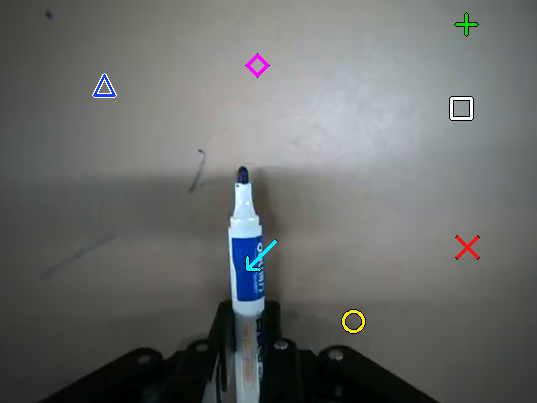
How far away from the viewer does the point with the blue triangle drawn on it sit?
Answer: ~14.9 cm
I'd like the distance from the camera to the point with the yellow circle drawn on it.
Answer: ~15.3 cm
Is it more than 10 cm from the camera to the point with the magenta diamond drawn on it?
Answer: Yes
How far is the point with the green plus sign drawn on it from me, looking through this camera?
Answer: ~13.4 cm
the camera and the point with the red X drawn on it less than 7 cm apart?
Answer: No
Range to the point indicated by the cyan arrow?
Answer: ~13.6 cm
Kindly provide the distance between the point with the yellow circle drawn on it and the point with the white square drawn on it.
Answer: ~10.6 cm
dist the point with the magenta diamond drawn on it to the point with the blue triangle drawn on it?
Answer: ~7.2 cm
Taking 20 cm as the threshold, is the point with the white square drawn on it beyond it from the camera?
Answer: No
